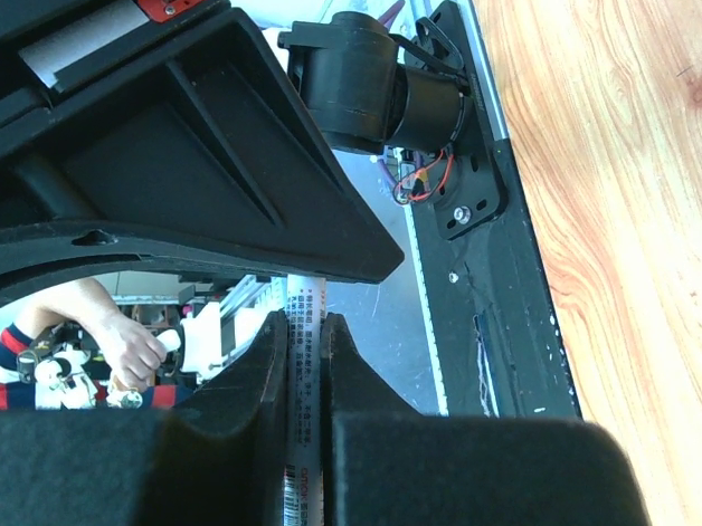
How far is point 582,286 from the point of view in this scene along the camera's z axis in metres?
0.295

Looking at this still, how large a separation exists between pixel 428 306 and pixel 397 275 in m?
0.056

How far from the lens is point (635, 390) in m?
0.265

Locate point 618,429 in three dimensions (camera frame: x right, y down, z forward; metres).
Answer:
(0.145, 0.090, 0.265)

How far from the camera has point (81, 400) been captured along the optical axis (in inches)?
37.08

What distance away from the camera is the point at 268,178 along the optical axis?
127 millimetres

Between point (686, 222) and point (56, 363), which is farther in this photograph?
point (56, 363)

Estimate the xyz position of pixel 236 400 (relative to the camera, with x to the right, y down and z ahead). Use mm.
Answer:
(-19, 23, 79)

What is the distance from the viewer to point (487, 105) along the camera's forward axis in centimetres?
37.1

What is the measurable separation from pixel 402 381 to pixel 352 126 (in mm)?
244

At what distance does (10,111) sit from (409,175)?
0.373 m

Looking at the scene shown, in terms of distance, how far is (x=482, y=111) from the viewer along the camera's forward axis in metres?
0.370

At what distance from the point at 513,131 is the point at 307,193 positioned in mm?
264

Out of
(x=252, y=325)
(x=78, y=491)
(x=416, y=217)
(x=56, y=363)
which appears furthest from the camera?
(x=56, y=363)

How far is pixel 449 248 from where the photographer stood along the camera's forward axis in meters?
0.399

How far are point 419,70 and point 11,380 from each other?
96.1 cm

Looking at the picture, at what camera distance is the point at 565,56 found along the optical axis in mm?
314

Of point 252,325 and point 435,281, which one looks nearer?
point 435,281

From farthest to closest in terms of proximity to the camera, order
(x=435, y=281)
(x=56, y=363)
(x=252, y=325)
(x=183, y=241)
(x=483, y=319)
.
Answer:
(x=56, y=363), (x=252, y=325), (x=435, y=281), (x=483, y=319), (x=183, y=241)

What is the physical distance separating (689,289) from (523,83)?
17.8cm

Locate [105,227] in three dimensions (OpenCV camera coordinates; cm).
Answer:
(-5.3, -0.8, 10.2)

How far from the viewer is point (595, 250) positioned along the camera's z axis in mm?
289
